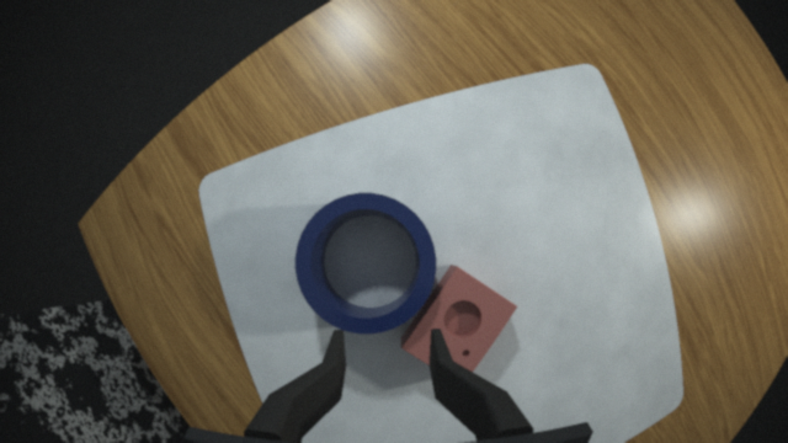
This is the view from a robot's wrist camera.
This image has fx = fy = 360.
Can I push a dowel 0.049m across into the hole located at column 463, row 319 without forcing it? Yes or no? No.
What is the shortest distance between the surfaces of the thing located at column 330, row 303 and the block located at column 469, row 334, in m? 0.007m.
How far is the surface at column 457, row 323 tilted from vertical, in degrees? 90°.
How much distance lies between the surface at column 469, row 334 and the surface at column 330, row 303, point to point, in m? 0.107m.
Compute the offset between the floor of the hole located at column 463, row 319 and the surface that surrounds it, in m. 0.009m.
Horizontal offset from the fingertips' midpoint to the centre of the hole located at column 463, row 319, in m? 0.054m.
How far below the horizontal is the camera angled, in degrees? 85°.
